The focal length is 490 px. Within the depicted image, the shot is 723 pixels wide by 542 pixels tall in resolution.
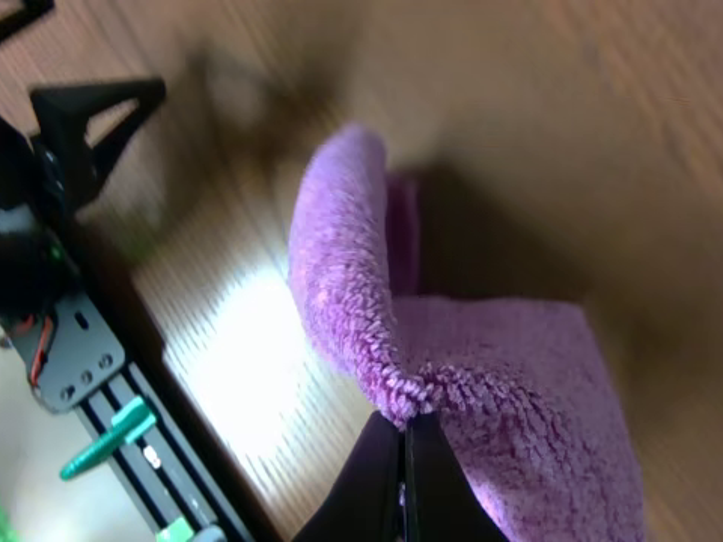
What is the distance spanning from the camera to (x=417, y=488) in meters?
0.063

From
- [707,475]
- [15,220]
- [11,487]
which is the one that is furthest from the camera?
[11,487]

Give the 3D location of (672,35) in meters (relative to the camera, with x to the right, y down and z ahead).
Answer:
(0.216, -0.164, 0.320)

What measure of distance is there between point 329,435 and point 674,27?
0.376m

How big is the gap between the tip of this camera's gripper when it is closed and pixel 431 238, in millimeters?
263

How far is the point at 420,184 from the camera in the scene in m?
0.351

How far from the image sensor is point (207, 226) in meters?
0.383

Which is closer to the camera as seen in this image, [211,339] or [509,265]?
[509,265]

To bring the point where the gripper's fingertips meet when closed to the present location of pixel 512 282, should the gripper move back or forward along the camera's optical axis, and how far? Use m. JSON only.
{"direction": "forward", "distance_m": 0.239}

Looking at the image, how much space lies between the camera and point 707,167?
312mm

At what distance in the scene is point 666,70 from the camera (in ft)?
1.050

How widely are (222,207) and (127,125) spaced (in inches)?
3.92

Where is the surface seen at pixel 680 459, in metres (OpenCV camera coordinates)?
(0.210, 0.125, 0.305)

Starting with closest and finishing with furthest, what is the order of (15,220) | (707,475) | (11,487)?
(707,475), (15,220), (11,487)

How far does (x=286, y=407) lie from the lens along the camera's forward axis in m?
0.362

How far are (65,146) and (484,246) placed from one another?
0.252m

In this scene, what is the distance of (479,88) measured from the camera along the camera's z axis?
34.6 centimetres

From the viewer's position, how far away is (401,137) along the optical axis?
356 millimetres

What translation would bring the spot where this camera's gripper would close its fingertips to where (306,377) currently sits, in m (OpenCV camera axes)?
(-0.046, 0.043, 0.266)

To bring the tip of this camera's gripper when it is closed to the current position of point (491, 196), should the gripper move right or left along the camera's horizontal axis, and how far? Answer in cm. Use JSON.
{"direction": "right", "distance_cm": 8.6}

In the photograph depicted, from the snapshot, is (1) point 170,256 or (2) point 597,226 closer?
(2) point 597,226

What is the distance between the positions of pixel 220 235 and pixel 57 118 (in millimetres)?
151

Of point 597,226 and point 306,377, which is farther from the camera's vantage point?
point 306,377

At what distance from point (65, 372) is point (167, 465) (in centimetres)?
9.9

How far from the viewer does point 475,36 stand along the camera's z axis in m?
0.349

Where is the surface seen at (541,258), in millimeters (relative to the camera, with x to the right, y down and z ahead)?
(126, -9, 331)

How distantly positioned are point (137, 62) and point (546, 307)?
36.8 cm
